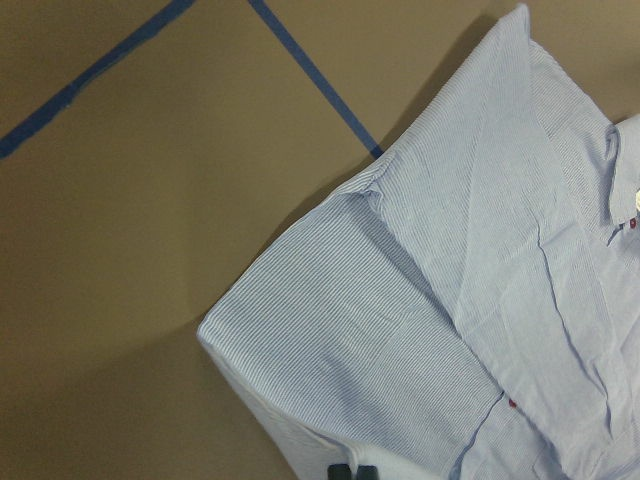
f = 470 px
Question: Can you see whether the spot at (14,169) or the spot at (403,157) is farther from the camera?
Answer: spot at (403,157)

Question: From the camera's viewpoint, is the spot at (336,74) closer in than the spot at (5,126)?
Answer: no

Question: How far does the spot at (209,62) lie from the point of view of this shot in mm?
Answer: 326

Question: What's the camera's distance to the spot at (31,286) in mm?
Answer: 286

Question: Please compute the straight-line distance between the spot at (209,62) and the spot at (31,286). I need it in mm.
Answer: 187

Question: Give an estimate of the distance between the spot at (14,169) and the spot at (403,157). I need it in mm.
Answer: 270

